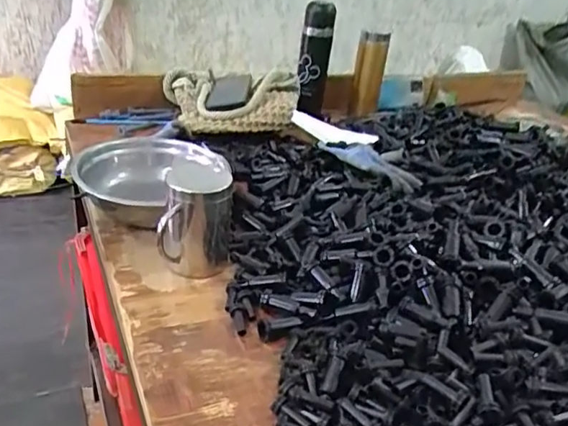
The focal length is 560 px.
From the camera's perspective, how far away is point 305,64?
3.725ft

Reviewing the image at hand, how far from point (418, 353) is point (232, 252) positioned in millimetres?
282

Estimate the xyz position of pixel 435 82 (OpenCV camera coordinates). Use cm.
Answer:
(35.3, -30.4, 136.3)

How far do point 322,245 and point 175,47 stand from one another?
7.432 ft

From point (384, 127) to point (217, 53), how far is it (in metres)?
1.79

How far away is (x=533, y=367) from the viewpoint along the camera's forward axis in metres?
0.49

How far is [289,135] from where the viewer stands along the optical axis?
1.04m

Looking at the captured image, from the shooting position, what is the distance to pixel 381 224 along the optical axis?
0.71 meters

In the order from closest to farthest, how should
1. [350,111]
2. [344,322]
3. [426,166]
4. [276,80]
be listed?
[344,322], [426,166], [276,80], [350,111]

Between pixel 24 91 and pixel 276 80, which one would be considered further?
pixel 24 91

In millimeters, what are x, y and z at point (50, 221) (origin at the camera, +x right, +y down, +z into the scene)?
(-889, 31, 2066)

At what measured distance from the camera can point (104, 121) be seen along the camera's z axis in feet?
3.54

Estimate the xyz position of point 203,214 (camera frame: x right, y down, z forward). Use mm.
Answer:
(-95, 2, 650)

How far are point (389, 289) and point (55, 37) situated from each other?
2.12 meters

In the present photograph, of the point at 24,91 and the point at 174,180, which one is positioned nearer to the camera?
the point at 174,180

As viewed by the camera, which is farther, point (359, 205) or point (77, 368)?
point (77, 368)

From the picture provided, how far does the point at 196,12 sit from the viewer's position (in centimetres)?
243.4

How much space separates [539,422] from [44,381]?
1311 mm

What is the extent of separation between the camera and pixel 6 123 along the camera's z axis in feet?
6.80

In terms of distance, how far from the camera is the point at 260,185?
2.835 ft

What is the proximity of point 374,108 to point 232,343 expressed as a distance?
2.688 feet

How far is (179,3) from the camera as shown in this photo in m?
2.31

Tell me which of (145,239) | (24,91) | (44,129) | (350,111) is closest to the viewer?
(145,239)
